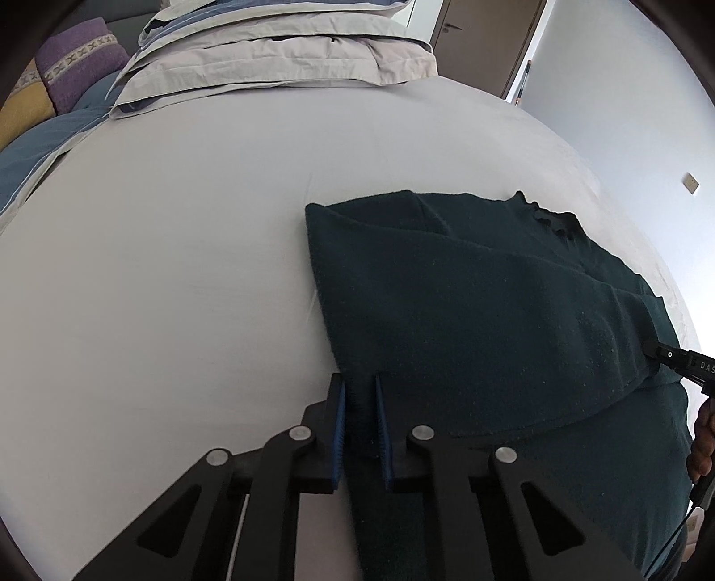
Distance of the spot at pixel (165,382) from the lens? 10.6 centimetres from the camera.
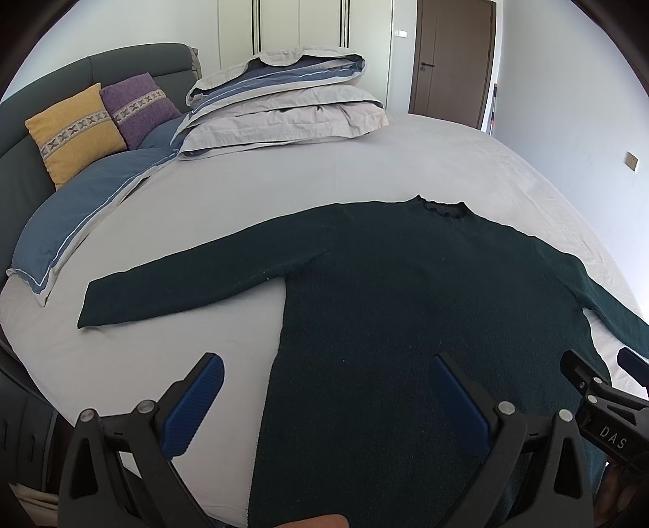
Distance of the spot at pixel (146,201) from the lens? 49.5 centimetres from the camera.
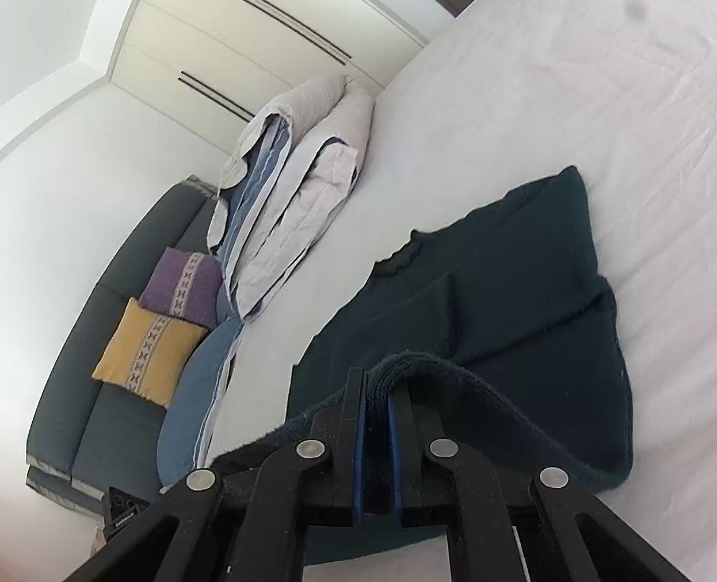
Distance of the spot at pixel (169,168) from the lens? 227.5 centimetres from the camera.
